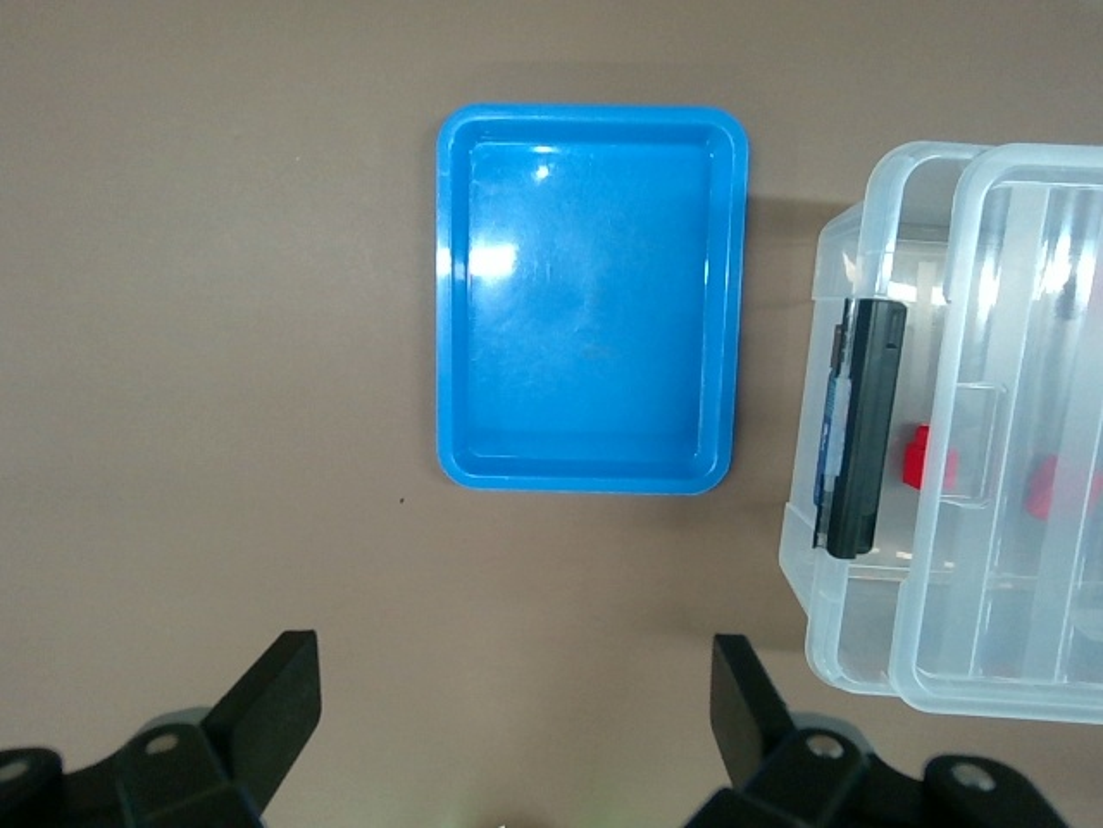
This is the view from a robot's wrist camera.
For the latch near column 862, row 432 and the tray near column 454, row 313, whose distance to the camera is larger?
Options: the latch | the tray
the tray
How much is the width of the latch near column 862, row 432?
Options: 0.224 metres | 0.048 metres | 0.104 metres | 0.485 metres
0.048 metres
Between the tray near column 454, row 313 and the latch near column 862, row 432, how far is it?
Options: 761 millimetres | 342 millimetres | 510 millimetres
342 millimetres
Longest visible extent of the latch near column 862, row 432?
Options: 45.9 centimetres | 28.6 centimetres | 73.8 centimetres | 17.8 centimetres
17.8 centimetres
